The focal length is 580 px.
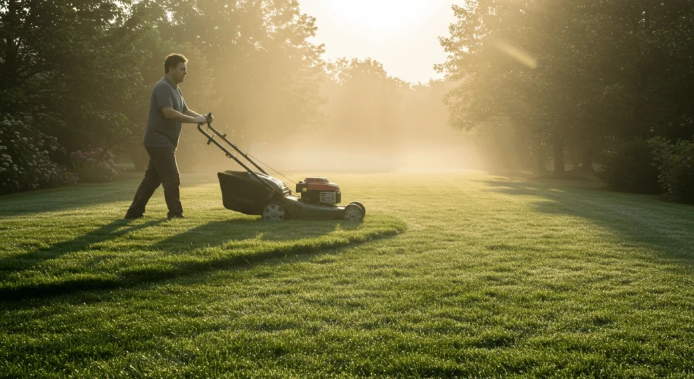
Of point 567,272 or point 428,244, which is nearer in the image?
point 567,272

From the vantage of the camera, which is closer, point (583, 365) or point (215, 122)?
point (583, 365)

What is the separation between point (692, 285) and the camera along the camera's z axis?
228 inches

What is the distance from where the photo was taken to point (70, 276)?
17.5ft

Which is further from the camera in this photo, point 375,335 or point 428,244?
point 428,244

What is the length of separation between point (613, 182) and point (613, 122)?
10.7 feet

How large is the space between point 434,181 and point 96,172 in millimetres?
15461

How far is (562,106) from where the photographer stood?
26.3m

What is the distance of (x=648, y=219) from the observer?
1245 centimetres

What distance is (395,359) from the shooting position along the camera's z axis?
141 inches

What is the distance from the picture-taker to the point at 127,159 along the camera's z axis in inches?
2502

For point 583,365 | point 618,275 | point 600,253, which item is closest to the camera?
point 583,365

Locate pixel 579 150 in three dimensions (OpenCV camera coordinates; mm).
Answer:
(18399, -3053, 45625)

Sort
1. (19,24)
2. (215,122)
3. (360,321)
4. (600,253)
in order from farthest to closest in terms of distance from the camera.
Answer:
(215,122) > (19,24) > (600,253) > (360,321)

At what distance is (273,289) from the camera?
5320 mm

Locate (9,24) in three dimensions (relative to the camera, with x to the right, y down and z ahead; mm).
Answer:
(-11869, -5810, 20281)

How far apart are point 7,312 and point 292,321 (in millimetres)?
2229

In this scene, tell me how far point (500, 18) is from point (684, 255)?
30.1 m

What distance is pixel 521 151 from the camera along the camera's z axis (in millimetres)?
53250

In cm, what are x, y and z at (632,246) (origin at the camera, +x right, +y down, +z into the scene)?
(411, 82, 830)

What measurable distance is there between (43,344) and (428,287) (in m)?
3.24

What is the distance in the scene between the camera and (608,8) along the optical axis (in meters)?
25.0

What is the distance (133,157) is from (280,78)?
65.7ft
